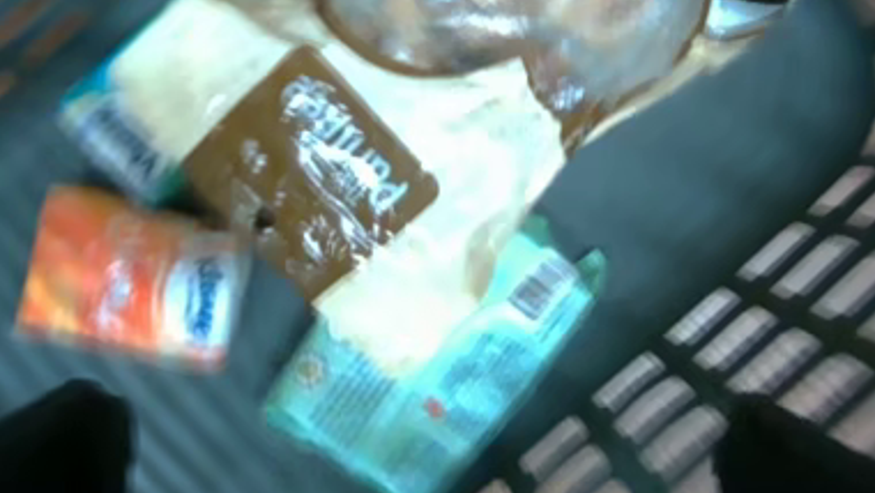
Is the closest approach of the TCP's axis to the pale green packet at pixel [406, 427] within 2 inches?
No.

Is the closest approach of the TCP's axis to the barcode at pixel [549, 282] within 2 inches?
No.

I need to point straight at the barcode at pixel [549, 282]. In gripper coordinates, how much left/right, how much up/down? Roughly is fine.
Right 2 inches and down 4 inches.

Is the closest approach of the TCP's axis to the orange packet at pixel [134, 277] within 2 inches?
No.

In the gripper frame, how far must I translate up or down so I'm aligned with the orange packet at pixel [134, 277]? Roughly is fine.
Down 3 inches.

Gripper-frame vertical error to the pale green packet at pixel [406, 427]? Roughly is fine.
Down 5 inches.

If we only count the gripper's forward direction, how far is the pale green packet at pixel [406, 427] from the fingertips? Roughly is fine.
5 inches.

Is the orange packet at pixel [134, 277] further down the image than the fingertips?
No.

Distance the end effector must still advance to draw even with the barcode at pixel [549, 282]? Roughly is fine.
6 inches.

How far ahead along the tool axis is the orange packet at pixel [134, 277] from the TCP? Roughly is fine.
6 inches.

